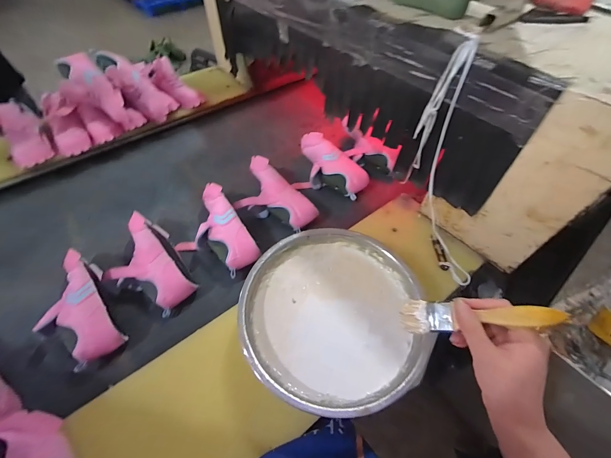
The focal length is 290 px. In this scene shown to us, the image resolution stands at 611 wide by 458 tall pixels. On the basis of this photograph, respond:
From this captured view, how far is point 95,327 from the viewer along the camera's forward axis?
55.2 cm

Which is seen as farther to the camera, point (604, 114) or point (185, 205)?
point (185, 205)

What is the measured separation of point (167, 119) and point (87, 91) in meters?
0.234

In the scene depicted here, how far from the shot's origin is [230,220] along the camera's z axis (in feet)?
2.348

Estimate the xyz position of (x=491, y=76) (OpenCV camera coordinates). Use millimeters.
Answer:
(314, -257, 481)

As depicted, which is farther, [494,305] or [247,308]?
[247,308]

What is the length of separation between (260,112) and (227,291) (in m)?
0.775

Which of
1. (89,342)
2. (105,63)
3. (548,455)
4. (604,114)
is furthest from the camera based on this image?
(105,63)

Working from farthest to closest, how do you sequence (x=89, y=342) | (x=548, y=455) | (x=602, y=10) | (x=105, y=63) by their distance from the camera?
(x=105, y=63)
(x=602, y=10)
(x=89, y=342)
(x=548, y=455)

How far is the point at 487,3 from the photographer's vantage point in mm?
568

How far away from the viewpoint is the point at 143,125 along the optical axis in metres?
0.969

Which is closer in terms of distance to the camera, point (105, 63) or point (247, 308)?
point (247, 308)

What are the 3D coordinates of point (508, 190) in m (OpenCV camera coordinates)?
(0.400, -0.075, 0.564)

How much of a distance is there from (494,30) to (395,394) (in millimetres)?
686

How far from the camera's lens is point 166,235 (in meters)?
0.783

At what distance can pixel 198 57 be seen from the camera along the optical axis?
1534mm

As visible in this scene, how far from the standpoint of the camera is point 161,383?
20.46 inches

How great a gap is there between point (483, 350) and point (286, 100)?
109.3 centimetres

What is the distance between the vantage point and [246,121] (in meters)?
1.128

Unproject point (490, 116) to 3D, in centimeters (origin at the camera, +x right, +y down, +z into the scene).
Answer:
(32.9, -20.1, 50.9)

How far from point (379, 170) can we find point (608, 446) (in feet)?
3.899

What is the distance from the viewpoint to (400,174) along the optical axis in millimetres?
725

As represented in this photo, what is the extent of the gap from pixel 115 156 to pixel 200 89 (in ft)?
1.393
